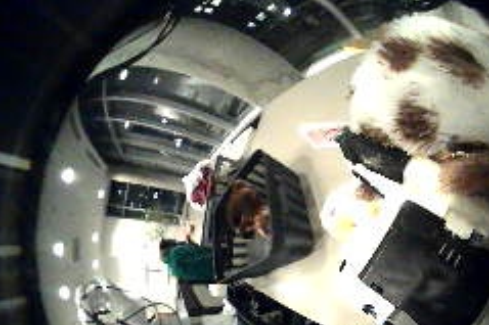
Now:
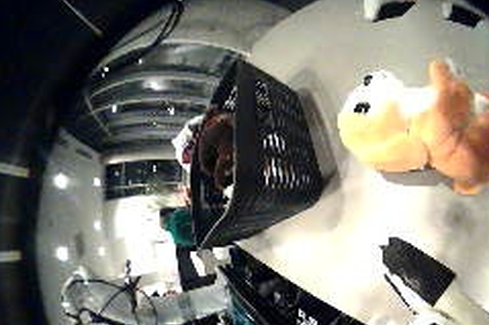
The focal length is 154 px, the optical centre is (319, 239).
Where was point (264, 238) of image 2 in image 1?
[269, 277]
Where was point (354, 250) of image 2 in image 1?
[332, 284]
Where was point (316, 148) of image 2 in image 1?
[310, 219]
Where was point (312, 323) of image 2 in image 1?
out of view
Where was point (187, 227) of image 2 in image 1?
[186, 263]
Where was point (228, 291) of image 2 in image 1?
[235, 319]
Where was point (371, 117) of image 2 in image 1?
[335, 218]
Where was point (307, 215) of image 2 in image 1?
[303, 263]
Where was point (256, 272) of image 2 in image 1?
[261, 304]
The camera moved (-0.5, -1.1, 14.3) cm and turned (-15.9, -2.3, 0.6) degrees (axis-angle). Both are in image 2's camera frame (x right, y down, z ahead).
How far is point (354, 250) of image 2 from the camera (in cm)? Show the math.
Match in image 1: (332, 284)
Lens distortion: small
With the camera's turn undone = (332, 284) rotated by (15.9, 2.3, -0.6) degrees = (338, 240)
Parallax in x = 338 - 354 = -16 px
Pixels from centre = 338 - 319 = 19 px
Depth = (focal length · move right - pixels from centre · move ahead) / parallax = (154 · (-0.5) - 19 · 14.3) / (-16) = (-77 - 271.7) / (-16) = -348.7 / (-16) = 21.8 cm
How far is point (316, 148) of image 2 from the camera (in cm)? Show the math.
Match in image 1: (310, 219)
Lens distortion: too large to triangulate
Depth by eye ≈ 23.0 cm
